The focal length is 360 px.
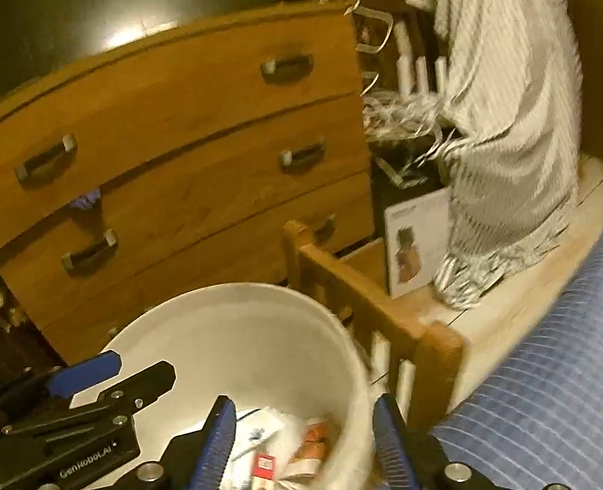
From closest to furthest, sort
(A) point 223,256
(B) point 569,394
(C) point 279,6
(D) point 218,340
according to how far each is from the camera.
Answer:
1. (B) point 569,394
2. (D) point 218,340
3. (C) point 279,6
4. (A) point 223,256

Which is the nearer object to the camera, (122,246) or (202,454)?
(202,454)

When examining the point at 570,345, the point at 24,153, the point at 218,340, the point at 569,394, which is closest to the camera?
the point at 569,394

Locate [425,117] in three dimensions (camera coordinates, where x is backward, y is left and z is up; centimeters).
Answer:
(-92.5, -34.0, 36.9)

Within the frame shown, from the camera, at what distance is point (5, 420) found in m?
0.121

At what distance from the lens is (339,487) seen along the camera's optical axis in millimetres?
170

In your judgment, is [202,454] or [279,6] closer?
[202,454]

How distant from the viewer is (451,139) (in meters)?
0.868

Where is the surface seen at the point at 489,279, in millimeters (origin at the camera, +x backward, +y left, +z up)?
(-980, -566, -84)

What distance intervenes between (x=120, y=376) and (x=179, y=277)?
37.8 centimetres

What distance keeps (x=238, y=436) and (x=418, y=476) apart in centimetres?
30.4

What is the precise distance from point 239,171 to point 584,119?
2279mm

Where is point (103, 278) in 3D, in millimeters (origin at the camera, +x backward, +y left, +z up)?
(-562, 347, -45)

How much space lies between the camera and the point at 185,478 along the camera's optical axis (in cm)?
6.7

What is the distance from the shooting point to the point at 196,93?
0.528m

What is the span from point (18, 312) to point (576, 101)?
2256 millimetres

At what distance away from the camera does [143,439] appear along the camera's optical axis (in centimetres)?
30.1

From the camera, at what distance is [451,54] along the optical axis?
37.36 inches

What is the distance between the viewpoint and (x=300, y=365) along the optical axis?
32.8 centimetres

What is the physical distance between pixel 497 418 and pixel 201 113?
56.6cm

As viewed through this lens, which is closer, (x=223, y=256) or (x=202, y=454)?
(x=202, y=454)

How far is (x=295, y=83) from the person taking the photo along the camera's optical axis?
61.1 centimetres

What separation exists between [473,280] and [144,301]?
0.875m
